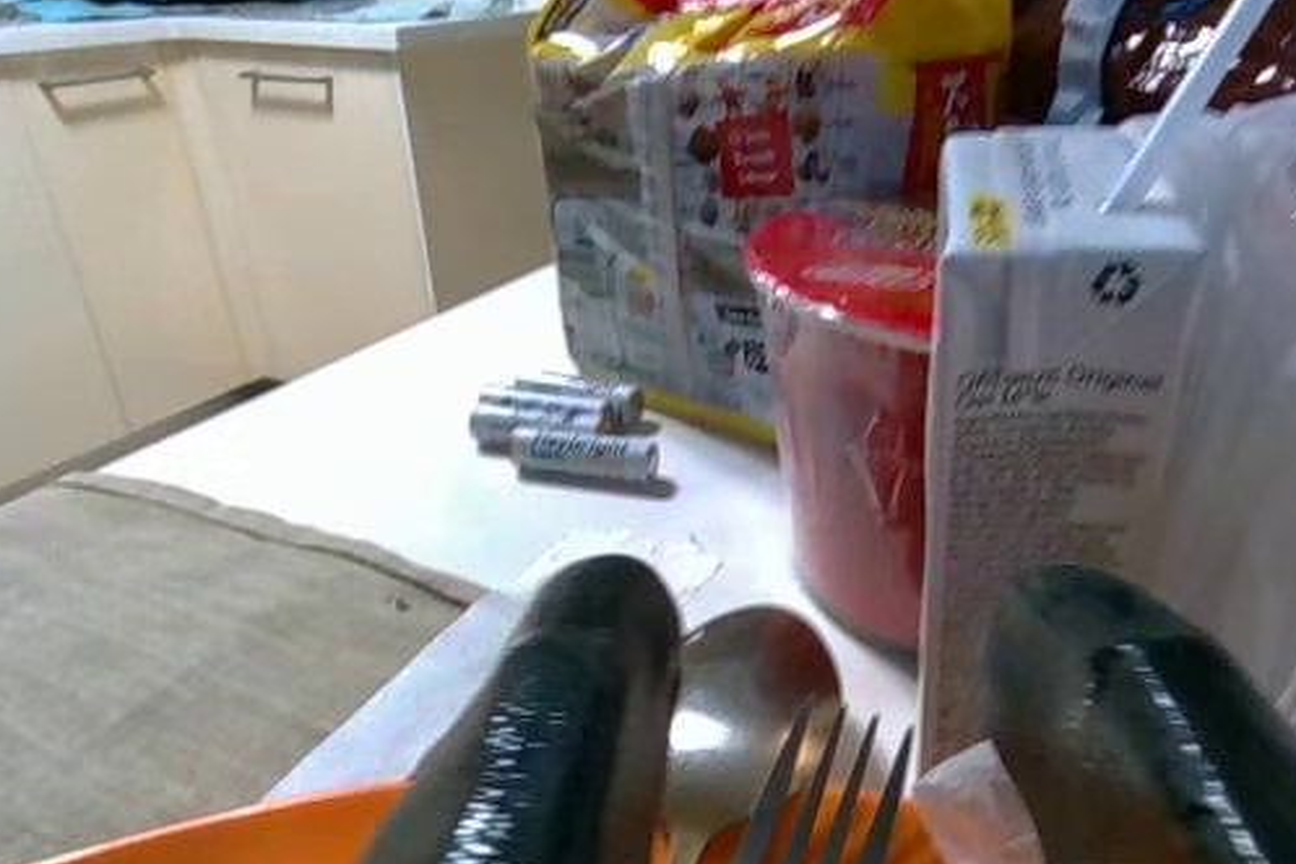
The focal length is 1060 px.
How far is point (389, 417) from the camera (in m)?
0.364
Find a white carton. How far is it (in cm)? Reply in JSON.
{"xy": [1065, 300], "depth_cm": 12.7}
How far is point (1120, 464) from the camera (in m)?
0.135
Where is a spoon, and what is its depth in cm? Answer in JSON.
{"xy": [753, 664], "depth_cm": 21.8}
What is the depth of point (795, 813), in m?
0.182
